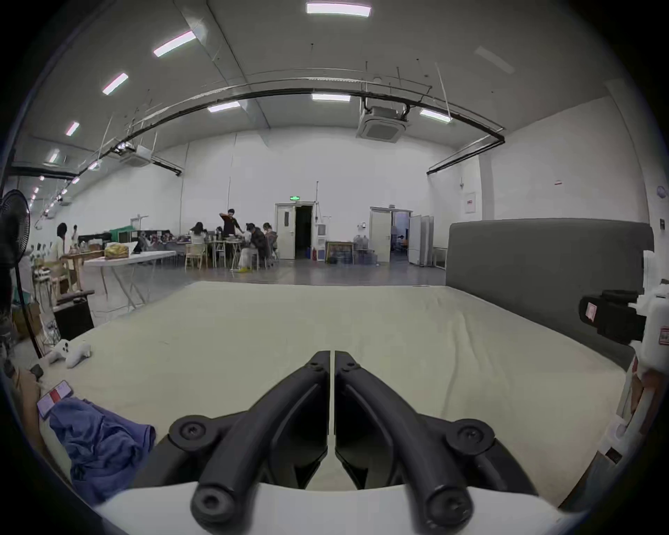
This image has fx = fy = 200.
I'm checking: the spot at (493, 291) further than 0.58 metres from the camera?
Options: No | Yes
Yes
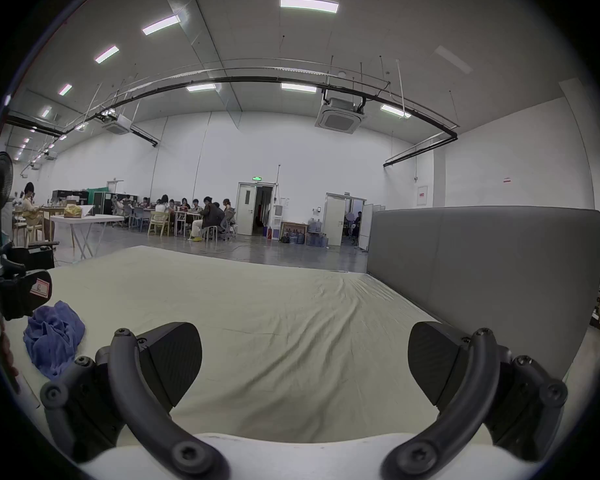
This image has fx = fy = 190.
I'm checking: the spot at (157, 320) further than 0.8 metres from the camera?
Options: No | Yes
No
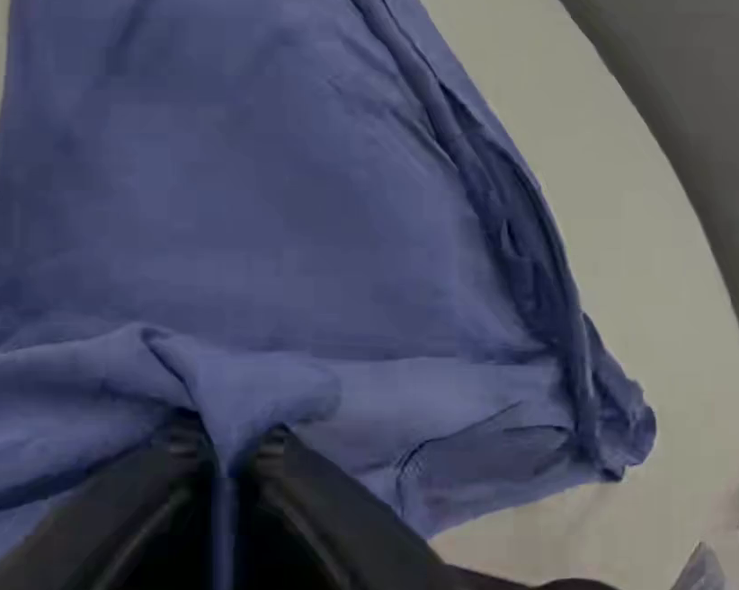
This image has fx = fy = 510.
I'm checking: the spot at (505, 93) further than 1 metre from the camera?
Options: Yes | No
No
